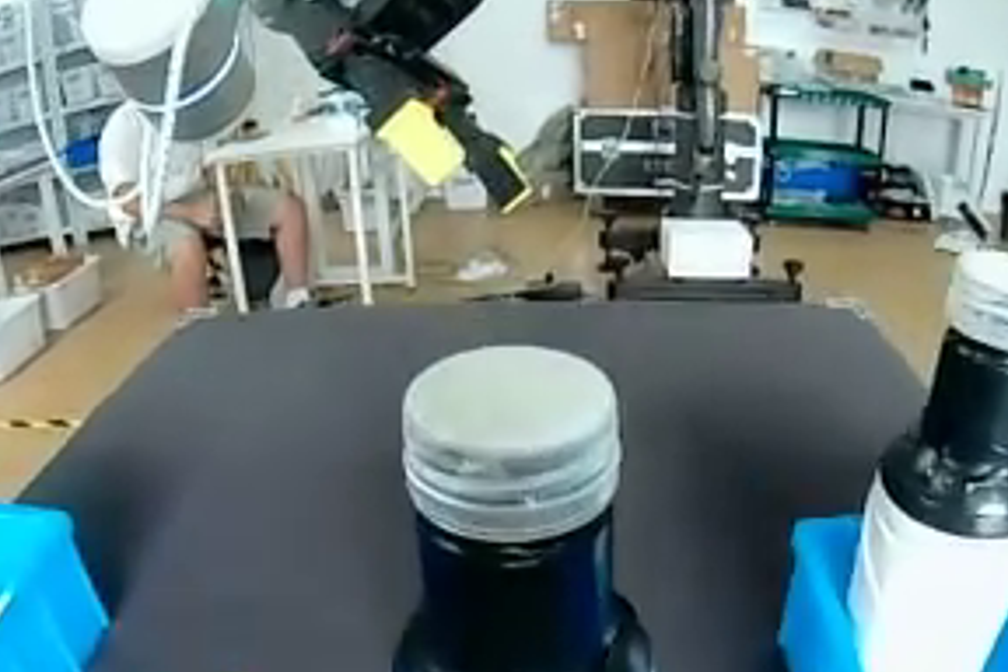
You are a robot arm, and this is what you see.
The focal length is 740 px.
**Question:** How should the cap at x=509, y=425 be displaced, using the camera's left/right, up/down and forward/back directions, so that it sits where the bottle at x=523, y=663 is? Give it in centimeters. Count right and down and forward as positive.
**Answer:** (0.1, 4.7, 1.8)

**Question:** Would you say the cap at x=509, y=425 is wider than 2 cm? Reply YES or NO.
**Answer:** YES

